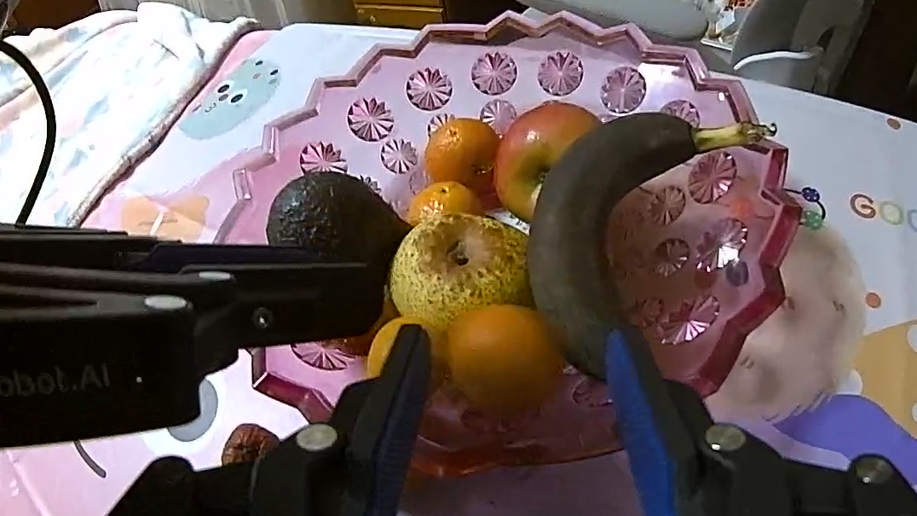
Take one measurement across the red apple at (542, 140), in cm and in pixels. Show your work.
Real size ≈ 6.0 cm
Opposite edges: (500, 200), (569, 103)
Size in pixels = sqrt((569 - 500)^2 + (200 - 103)^2) = 119 px
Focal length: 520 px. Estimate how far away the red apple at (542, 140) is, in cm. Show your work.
Distance from the camera = focal length * real size / size in pixels = 520 * 6.0 / 119 = 26.2 cm
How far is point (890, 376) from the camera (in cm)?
20.7
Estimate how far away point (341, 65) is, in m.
0.443
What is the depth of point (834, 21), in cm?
48.6
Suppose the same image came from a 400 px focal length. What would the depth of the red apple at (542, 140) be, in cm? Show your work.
Distance from the camera = focal length * real size / size in pixels = 400 * 6.0 / 119 = 20.2 cm
